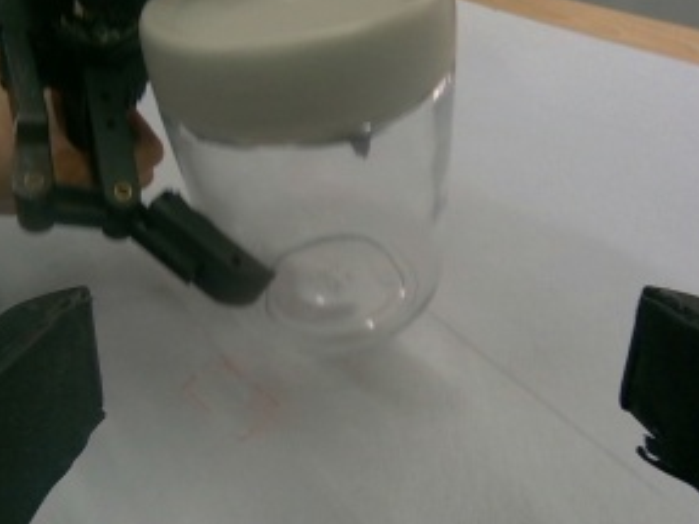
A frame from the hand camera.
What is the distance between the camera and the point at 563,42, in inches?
17.8 inches
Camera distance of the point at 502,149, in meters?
0.363 meters
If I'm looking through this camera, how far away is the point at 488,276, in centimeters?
28.7 centimeters
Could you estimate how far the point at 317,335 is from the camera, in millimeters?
268 millimeters
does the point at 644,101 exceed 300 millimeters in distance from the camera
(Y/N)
Y
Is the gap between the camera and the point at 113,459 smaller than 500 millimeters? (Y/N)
Y
